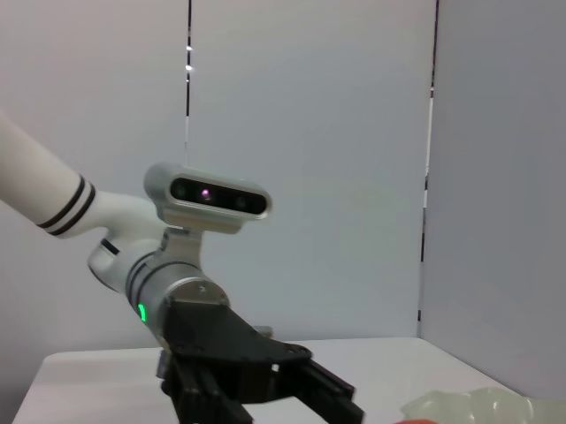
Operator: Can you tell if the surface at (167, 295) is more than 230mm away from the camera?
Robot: Yes.
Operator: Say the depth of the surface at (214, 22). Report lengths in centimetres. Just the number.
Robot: 81.5
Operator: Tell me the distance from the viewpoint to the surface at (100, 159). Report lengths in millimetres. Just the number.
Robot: 801
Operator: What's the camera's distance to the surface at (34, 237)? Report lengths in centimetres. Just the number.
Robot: 78.0
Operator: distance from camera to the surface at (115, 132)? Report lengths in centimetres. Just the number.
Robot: 80.1
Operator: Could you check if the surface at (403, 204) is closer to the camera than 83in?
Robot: Yes.
